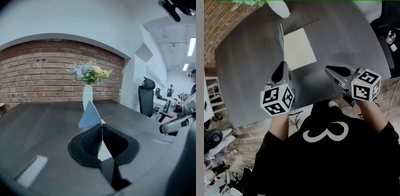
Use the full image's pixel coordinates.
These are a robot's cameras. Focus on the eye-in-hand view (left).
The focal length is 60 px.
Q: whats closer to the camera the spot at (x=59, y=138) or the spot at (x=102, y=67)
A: The spot at (x=59, y=138).
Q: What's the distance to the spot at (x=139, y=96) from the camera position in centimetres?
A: 62.3cm.
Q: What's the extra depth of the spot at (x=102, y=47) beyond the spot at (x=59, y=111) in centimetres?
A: 13.7cm.
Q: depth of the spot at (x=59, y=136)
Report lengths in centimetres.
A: 20.0cm.
